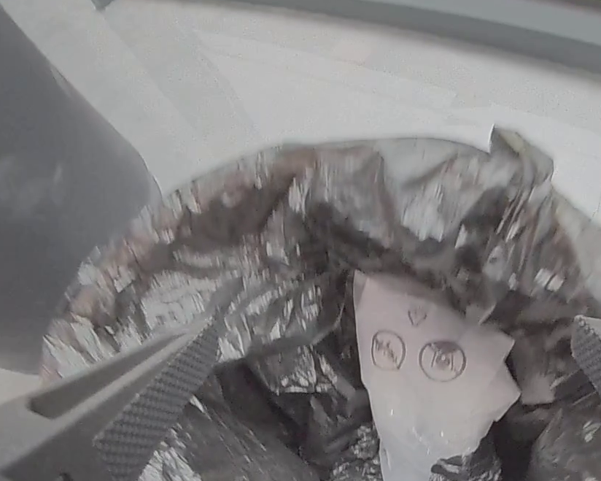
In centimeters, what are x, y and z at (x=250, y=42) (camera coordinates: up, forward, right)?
(31.5, 57.2, -9.4)

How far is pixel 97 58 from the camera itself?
75.3 cm

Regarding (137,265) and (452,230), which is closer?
(452,230)

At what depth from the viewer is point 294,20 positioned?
55.7 centimetres

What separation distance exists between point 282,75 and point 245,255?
1.399 ft

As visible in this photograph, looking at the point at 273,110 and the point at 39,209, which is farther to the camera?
the point at 273,110

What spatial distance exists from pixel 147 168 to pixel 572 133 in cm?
51.5

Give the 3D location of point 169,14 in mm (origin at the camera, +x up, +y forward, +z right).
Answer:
(460, 718, -304)

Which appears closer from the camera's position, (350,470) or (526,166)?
(526,166)

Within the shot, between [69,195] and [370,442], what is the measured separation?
0.310 meters

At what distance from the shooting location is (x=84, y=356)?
148 mm

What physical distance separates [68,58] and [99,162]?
0.679 m

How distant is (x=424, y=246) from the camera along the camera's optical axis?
121 millimetres

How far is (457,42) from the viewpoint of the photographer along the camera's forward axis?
0.424 m

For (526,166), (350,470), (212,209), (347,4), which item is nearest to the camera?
(526,166)

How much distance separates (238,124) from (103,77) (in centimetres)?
40.5

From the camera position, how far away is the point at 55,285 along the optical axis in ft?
1.093

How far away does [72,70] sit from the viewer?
77.9 centimetres

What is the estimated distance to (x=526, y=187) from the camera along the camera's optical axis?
0.102 m

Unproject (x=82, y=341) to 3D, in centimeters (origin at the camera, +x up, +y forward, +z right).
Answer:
(-4.3, 14.8, -8.6)

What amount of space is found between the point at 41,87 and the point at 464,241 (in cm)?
37.6

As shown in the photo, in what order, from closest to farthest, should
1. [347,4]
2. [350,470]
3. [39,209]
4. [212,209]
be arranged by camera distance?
[212,209] < [350,470] < [39,209] < [347,4]

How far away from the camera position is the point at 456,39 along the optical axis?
422 millimetres
